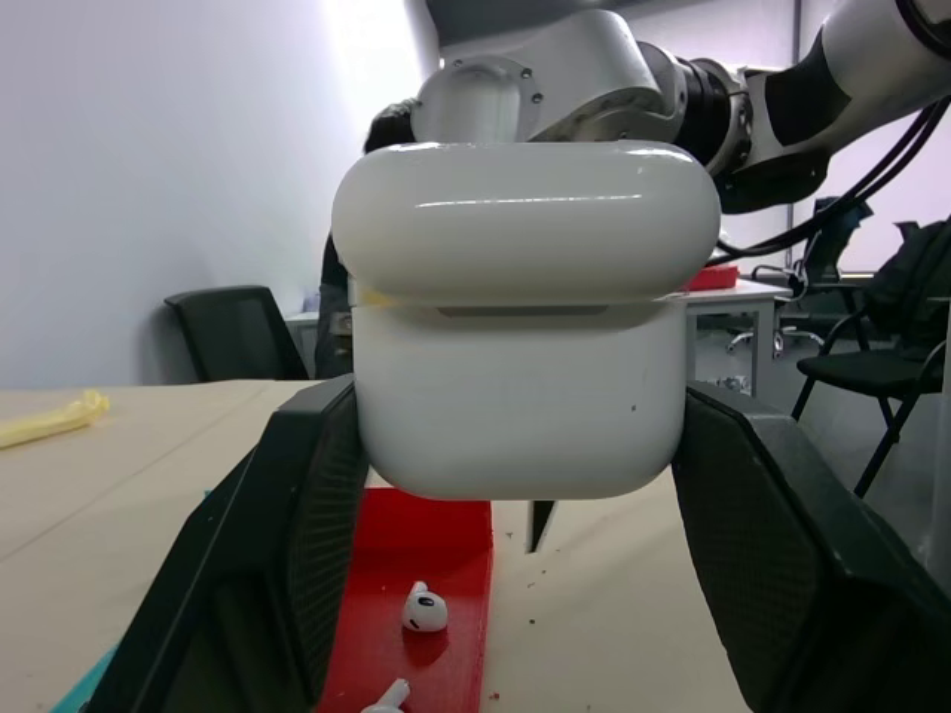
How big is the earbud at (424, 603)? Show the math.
Actual span ≈ 1.9 cm
Edges: (424, 584), (424, 632)
Apparent span = 632 − 584 = 48 px
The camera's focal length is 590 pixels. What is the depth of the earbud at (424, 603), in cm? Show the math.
Depth = focal length × actual span ÷ apparent span = 590 × 1.9 ÷ 48 = 23.4 cm
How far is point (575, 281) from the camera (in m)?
0.076
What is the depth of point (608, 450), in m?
0.084
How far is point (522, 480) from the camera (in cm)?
8.7
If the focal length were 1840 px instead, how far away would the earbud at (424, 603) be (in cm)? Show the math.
Depth = focal length × actual span ÷ apparent span = 1840 × 1.9 ÷ 48 = 72.8 cm
